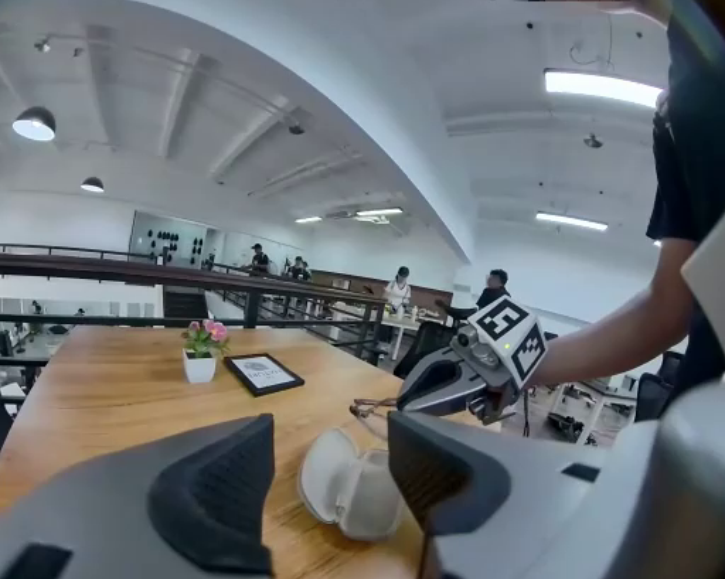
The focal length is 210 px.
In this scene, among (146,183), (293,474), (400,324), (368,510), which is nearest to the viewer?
(368,510)

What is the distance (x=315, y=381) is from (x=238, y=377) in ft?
0.703

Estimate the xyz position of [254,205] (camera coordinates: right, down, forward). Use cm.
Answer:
(-302.3, -247.9, 550.4)

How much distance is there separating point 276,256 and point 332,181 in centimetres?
231.2

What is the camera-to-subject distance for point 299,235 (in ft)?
18.707

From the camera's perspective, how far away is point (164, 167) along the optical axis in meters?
3.494

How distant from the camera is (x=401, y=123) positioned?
1.768 m

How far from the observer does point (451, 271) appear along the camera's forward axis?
4.784 m

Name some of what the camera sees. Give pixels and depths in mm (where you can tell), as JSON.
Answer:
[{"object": "glasses", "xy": [371, 409]}, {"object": "case", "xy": [354, 489], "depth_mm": 214}]

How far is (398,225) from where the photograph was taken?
531.8 centimetres

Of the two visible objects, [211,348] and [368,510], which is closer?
[368,510]

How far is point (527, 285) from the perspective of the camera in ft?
13.251

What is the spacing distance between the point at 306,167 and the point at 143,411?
480.3 centimetres

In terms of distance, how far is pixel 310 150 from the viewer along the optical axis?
3.604m

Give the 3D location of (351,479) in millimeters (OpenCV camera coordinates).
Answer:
(-6, 259, 229)

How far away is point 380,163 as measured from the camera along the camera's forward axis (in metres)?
1.766

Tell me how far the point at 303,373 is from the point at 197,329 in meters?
0.337

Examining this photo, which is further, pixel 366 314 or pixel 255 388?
pixel 366 314
